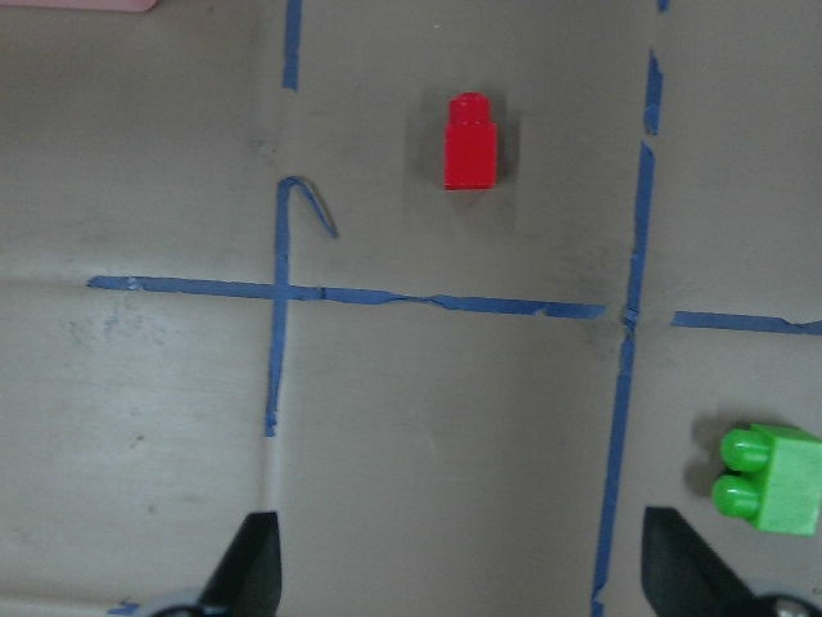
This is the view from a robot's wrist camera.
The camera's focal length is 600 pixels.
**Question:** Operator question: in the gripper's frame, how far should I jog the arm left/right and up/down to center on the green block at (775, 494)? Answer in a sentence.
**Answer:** Aligning the claw with the green block at (775, 494) in gripper coordinates takes 0.217 m right and 0.084 m down.

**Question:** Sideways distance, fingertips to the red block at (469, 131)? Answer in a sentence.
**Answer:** The TCP must translate sideways to align with the red block at (469, 131), by 0.021 m right.

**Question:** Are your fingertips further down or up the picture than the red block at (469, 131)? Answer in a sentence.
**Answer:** In the picture, the fingertips appear further down.

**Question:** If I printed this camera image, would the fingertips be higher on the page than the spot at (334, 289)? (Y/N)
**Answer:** N.

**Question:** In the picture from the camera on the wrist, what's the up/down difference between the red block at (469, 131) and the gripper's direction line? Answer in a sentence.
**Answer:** From the hand camera's perspective, the red block at (469, 131) is offset from the gripper centerline by 0.142 m up.

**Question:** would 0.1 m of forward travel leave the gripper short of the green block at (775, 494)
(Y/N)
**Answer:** Y

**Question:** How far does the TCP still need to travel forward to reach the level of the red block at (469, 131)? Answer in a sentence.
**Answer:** The approach depth from the fingertips to the red block at (469, 131) is about 0.222 m.

